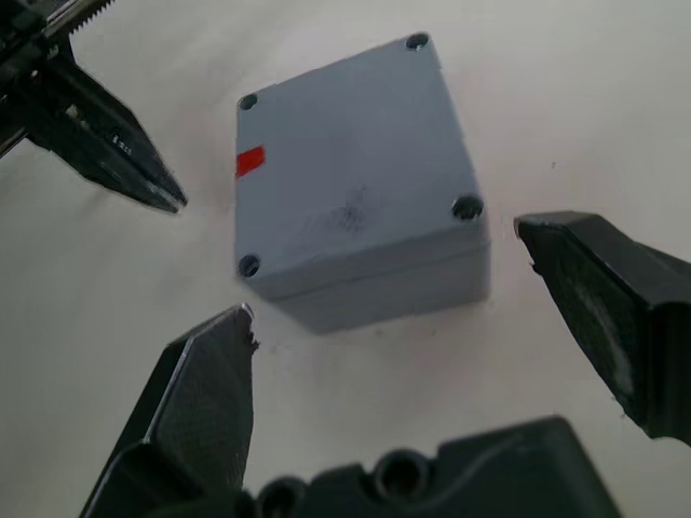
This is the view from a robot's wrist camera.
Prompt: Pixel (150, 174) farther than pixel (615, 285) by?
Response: The front-to-back separation from pixel (615, 285) back to pixel (150, 174) is 10.0 cm.

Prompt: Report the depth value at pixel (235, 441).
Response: The z-distance from the camera to pixel (235, 441) is 8.2 cm.

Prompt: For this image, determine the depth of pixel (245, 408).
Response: Seen from the camera, pixel (245, 408) lies at a depth of 9.1 cm.

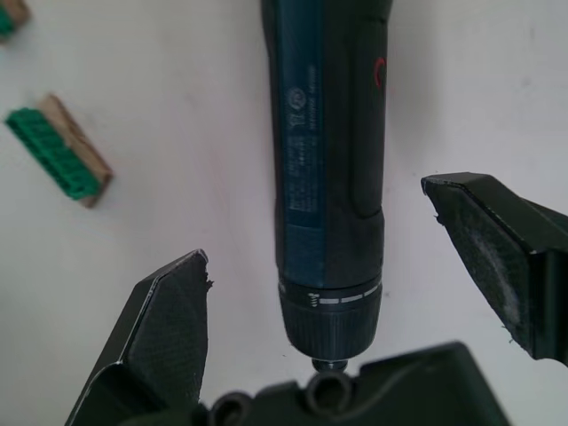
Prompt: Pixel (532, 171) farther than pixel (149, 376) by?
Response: The front-to-back separation from pixel (149, 376) back to pixel (532, 171) is 5.5 cm.

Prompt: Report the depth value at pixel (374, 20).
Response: The z-distance from the camera to pixel (374, 20) is 9.4 cm.

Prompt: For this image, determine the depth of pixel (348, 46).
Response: Seen from the camera, pixel (348, 46) lies at a depth of 9.3 cm.

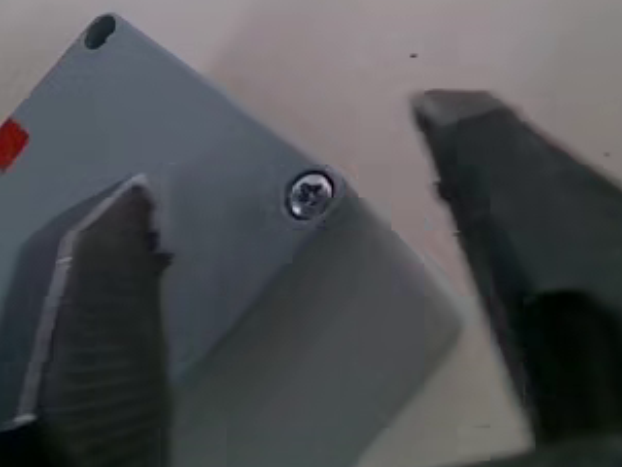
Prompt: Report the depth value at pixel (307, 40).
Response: The z-distance from the camera to pixel (307, 40) is 19.4 cm.

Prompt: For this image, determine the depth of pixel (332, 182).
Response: Seen from the camera, pixel (332, 182) lies at a depth of 10.3 cm.

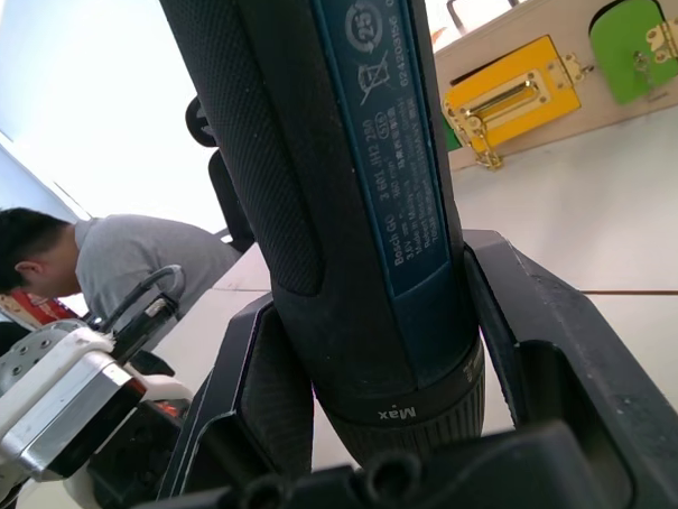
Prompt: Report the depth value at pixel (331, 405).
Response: The z-distance from the camera to pixel (331, 405) is 8.2 cm.

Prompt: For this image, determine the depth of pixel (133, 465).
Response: Seen from the camera, pixel (133, 465) lies at a depth of 16.3 cm.

